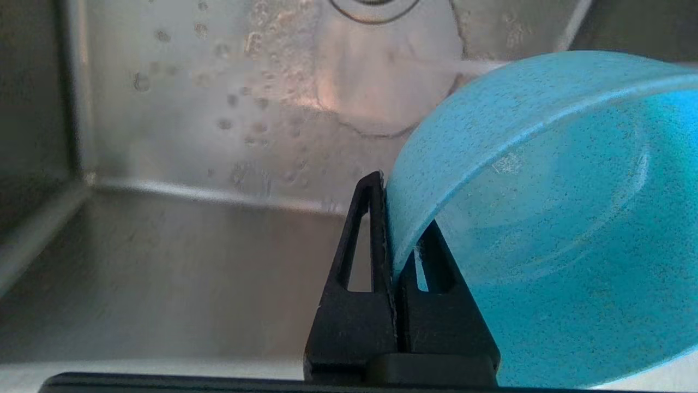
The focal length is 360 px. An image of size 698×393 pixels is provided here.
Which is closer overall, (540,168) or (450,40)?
(540,168)

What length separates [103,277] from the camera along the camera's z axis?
28.0 cm

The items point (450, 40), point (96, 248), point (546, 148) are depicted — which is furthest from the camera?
point (450, 40)

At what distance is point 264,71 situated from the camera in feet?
1.098

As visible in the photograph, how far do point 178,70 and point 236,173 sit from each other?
11.4 centimetres

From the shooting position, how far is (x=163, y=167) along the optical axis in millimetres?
357

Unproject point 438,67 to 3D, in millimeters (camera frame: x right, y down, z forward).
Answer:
(96, -143, 378)

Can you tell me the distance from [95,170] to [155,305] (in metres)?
0.161

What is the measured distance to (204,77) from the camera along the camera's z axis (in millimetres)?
323

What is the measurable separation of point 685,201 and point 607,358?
0.210 ft

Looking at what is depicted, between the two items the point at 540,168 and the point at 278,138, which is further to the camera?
the point at 278,138

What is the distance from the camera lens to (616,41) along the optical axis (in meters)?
0.332

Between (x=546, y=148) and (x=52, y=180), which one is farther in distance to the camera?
(x=52, y=180)

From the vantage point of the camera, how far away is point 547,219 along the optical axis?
0.152 metres

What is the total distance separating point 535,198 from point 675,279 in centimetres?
5.3

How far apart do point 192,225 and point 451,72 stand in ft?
1.044

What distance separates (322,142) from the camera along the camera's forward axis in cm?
38.8

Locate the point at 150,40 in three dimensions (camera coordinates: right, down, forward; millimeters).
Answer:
(-168, -136, 297)

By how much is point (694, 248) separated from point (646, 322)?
0.032 metres

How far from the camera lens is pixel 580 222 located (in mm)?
150

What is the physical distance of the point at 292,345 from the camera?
11.06 inches

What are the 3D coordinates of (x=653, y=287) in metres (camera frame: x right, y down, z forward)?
(0.114, 0.032, 0.131)

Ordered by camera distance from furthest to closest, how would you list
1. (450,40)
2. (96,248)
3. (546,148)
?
(450,40), (96,248), (546,148)
